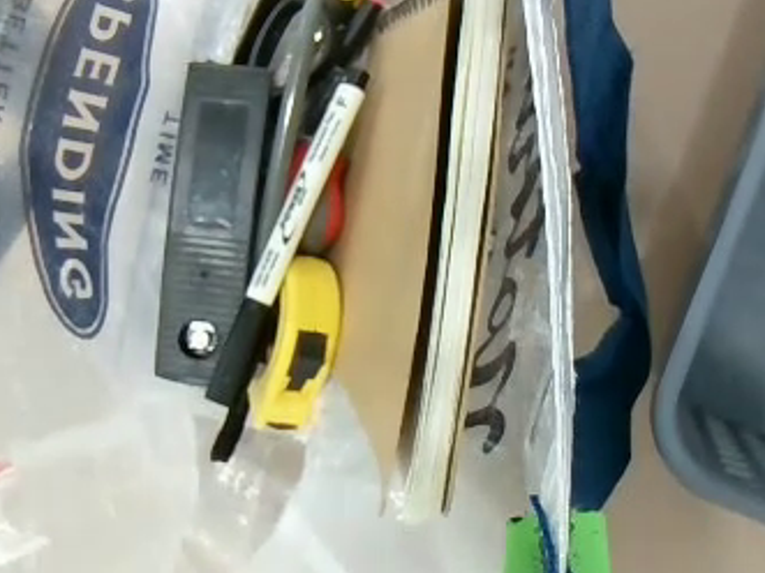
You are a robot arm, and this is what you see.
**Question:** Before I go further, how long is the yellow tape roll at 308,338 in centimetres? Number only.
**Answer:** 6.4

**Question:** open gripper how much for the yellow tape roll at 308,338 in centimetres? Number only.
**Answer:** 2.1

